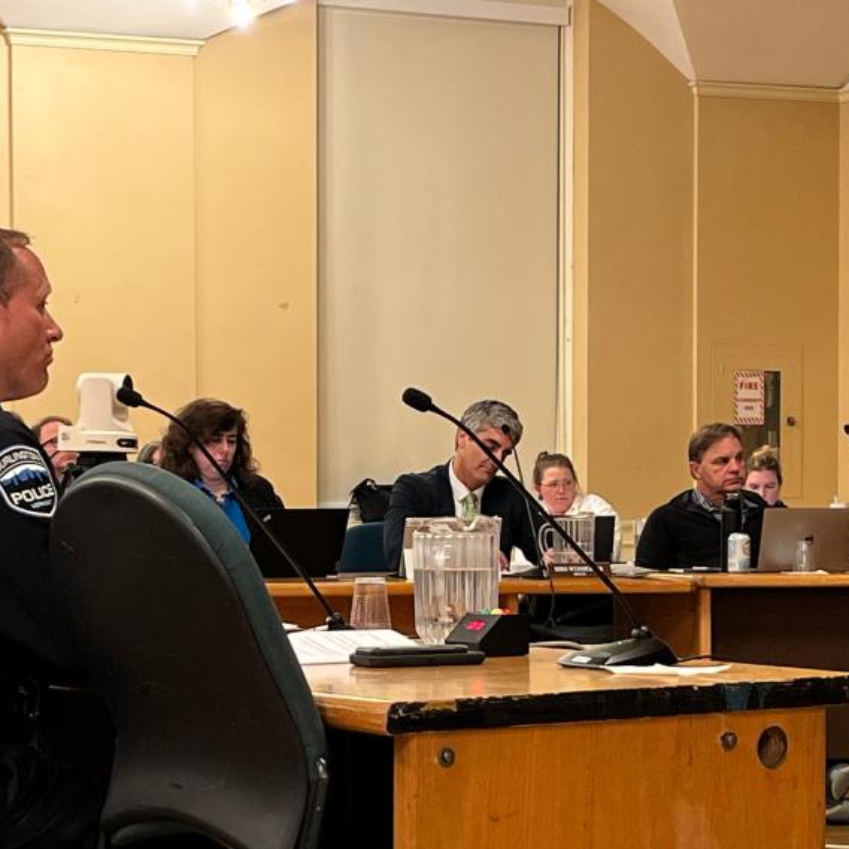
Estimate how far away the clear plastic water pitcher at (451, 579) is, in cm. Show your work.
Edges: (442, 517), (442, 642)
Physical size: about 16.9 cm
Apparent size = 642 - 517 = 125 px
Focal length: about 1830 px
Distance = focal length * physical size / apparent size = 1830 * 16.9 / 125 = 247.4 cm
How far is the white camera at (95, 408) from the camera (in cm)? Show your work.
Edges: (99, 372), (99, 453)
Physical size: about 28.9 cm
Apparent size = 453 - 372 = 81 px
Distance = focal length * physical size / apparent size = 1830 * 28.9 / 81 = 652.9 cm
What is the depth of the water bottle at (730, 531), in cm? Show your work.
Edges: (731, 491), (735, 568)
Physical size: about 23.8 cm
Apparent size = sqrt((735 - 731)^2 + (568 - 491)^2) = 77 px
Distance = focal length * physical size / apparent size = 1830 * 23.8 / 77 = 565.6 cm
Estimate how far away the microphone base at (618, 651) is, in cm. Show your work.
Edges: (560, 660), (675, 655)
Physical size: about 13.7 cm
Apparent size = sqrt((675 - 560)^2 + (660 - 655)^2) = 115 px
Distance = focal length * physical size / apparent size = 1830 * 13.7 / 115 = 218.0 cm
